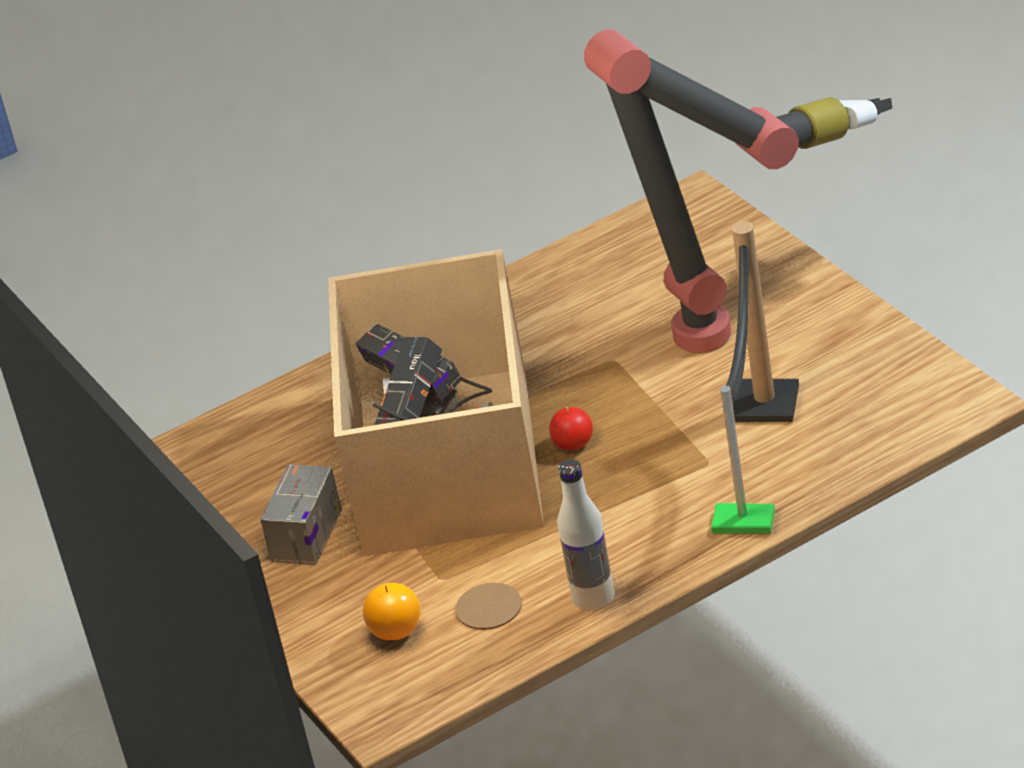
The box at x=301, y=514 lies at roughly four hundred thirty-eight centimetres from the camera.
In terms of distance to the camera, between the spot at pixel x=631, y=643 and the coaster at x=488, y=606 the larger belongs to the spot at pixel x=631, y=643.
The distance from the camera to the spot at pixel x=488, y=675 is four hundred eighteen centimetres.
